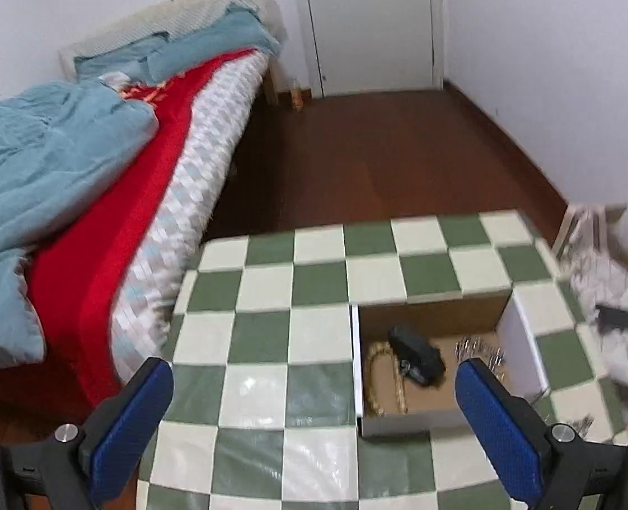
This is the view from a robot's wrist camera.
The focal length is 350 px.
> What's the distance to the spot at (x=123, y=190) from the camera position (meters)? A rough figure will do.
0.64 meters
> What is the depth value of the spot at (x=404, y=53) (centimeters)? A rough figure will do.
193 centimeters
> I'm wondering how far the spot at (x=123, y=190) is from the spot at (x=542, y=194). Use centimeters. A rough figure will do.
146 centimeters
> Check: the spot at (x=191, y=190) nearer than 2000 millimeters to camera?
yep
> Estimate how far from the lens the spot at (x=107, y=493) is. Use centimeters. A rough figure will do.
6 centimeters
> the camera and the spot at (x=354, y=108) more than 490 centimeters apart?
nope
